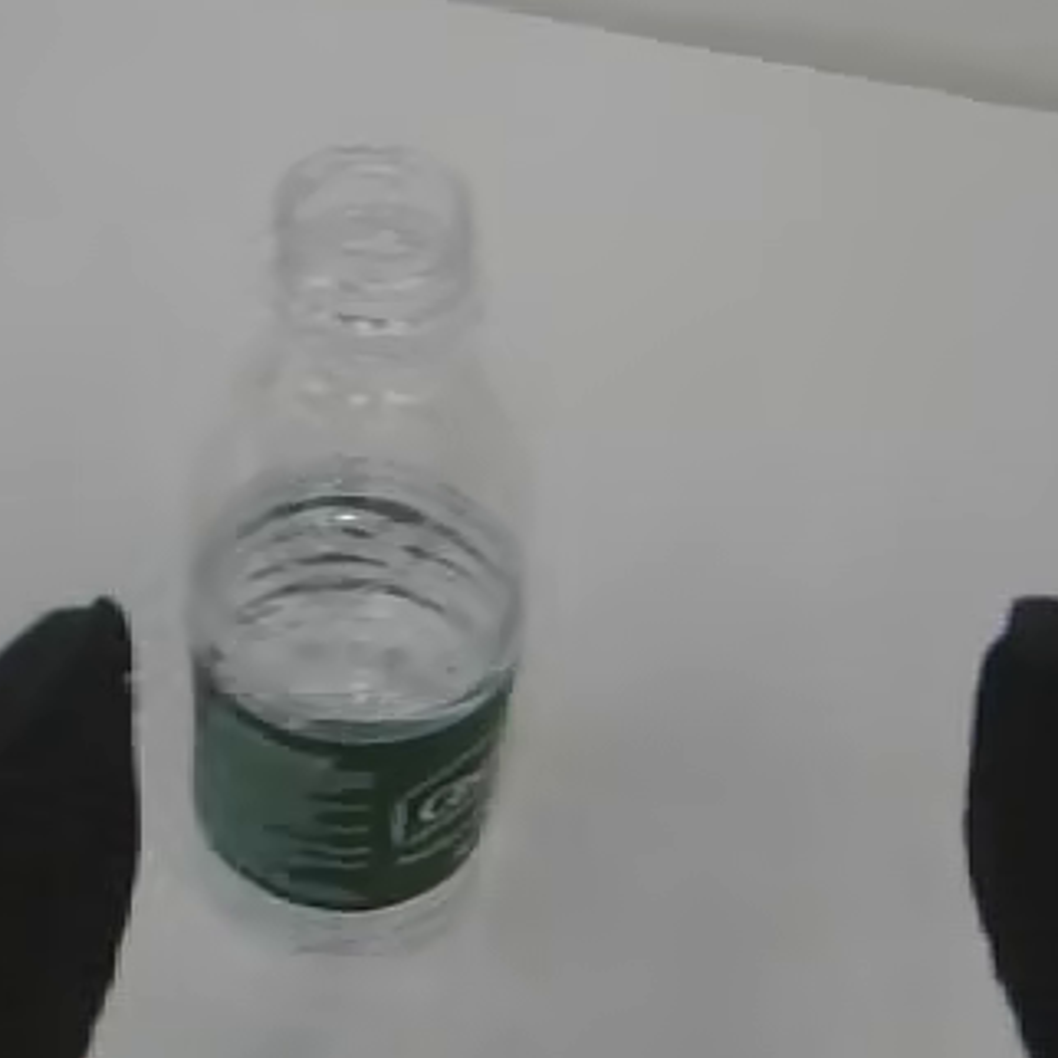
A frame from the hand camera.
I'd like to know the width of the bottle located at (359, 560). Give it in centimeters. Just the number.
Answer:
5.5
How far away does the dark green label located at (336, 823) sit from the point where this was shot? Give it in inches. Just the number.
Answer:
11.6
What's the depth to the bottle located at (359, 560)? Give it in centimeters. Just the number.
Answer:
26.8
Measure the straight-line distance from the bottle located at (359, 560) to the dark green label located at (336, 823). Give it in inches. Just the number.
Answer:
2.3
